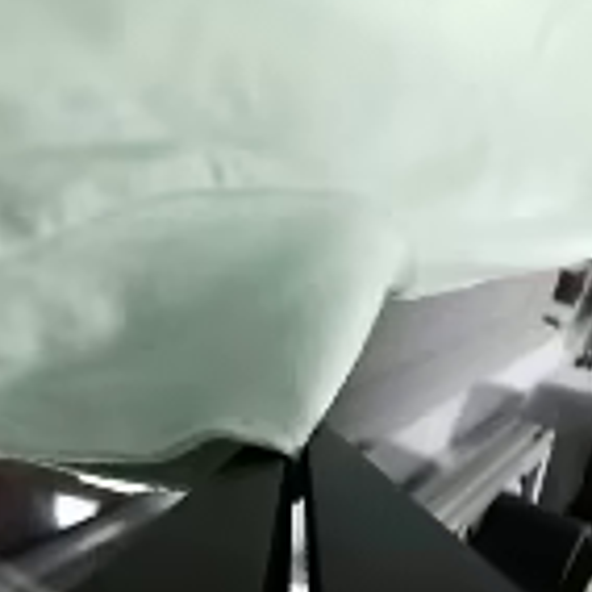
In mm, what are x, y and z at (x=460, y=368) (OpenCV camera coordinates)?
(111, 49, 673)

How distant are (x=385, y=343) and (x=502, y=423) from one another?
0.294 metres

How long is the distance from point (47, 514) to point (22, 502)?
1.4cm

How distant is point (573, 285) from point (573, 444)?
305mm

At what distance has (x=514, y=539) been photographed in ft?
2.430

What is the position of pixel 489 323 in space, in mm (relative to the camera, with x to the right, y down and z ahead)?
(137, 19, 709)

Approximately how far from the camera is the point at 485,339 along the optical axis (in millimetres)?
710

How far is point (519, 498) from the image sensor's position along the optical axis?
778 mm

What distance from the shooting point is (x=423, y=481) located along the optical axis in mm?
668

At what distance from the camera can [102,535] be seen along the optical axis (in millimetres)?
345

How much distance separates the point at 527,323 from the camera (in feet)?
2.603

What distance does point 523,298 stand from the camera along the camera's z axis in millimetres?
765

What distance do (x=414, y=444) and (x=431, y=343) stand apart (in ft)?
0.216

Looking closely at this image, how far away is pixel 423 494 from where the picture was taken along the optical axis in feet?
2.213

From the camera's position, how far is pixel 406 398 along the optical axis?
0.595 metres

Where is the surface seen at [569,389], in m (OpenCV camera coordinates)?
(0.276, 0.095, 1.013)

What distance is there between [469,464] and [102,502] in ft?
1.501
